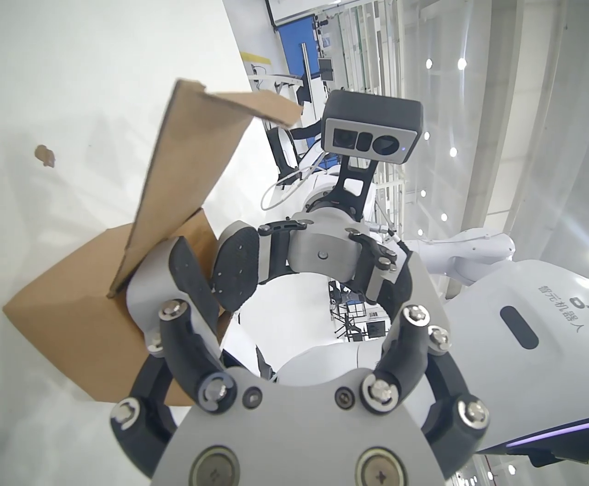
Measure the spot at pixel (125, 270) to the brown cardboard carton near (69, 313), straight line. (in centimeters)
3.4
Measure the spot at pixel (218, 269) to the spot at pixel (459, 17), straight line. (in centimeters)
634.2
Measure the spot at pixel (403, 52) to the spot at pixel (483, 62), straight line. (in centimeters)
179.5
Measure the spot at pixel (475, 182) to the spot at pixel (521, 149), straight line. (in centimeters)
133.0
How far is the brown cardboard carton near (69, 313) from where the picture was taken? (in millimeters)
84
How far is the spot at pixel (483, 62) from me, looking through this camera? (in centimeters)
369.8
